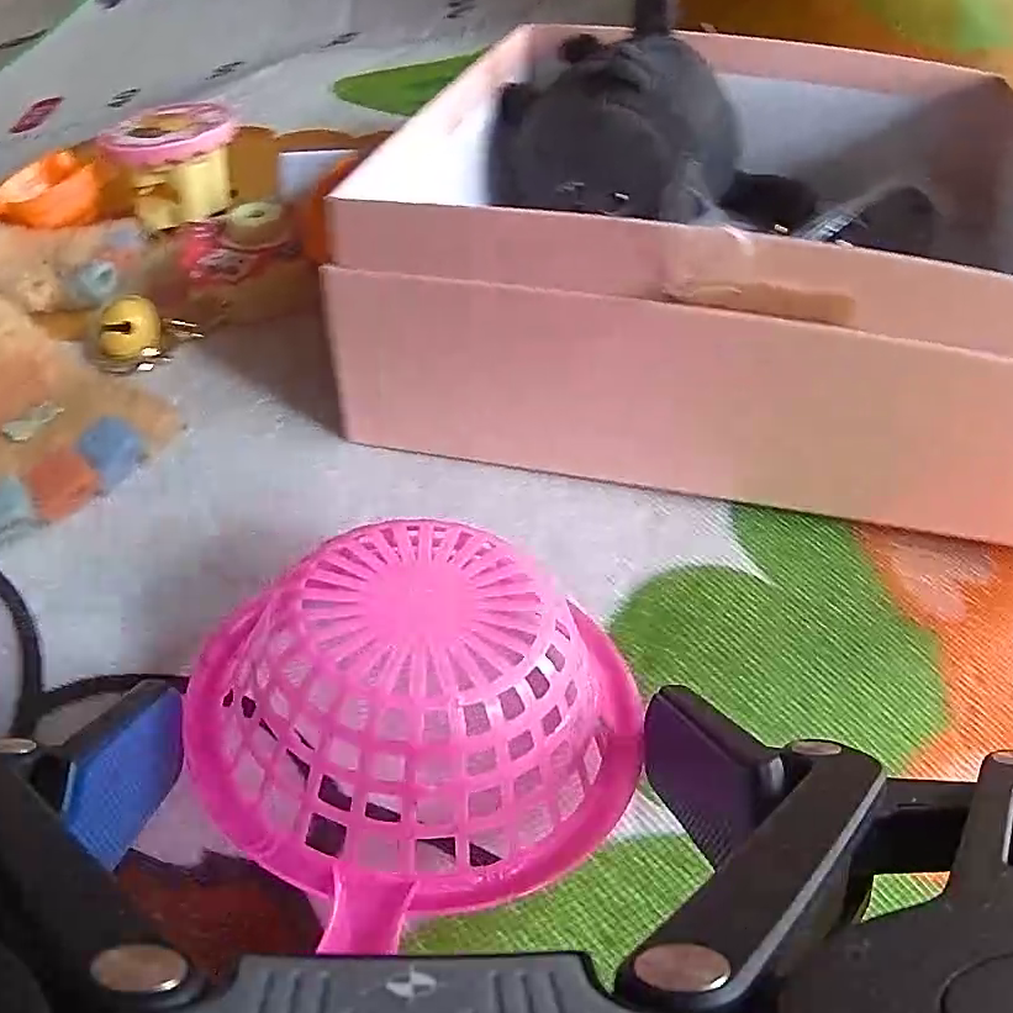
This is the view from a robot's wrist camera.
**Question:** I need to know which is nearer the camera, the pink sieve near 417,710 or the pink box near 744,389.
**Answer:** The pink sieve.

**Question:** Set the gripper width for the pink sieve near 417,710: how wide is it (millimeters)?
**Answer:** Approximately 56 mm.

